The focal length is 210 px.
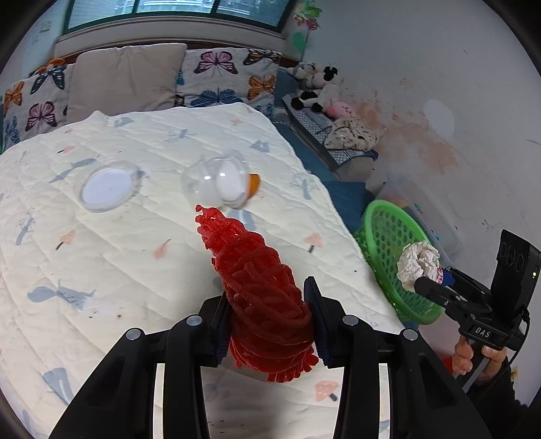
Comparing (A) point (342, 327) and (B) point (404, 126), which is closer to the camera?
(A) point (342, 327)

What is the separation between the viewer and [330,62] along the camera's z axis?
1031 mm

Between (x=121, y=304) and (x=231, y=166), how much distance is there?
182mm

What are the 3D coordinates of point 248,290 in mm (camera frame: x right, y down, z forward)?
(-9, 25, 84)

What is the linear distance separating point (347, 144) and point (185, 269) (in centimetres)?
94.8

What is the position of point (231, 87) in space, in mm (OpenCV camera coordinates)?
(-192, -720, 859)

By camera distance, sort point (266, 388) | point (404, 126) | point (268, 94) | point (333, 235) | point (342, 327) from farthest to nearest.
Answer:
point (268, 94) > point (404, 126) > point (333, 235) > point (266, 388) > point (342, 327)

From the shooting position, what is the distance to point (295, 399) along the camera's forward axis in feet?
0.472

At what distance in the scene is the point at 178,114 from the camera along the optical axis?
366mm

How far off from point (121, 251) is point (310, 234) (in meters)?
0.228

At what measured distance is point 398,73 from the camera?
70.3 cm

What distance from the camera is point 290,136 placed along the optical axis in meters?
1.174

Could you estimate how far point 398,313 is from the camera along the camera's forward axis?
248 millimetres

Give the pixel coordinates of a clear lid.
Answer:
(108,186)

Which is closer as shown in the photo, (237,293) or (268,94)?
(237,293)

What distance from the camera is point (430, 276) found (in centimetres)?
15.8

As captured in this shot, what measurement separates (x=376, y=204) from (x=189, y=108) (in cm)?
45.8

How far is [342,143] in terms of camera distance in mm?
898

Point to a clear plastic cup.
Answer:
(218, 184)
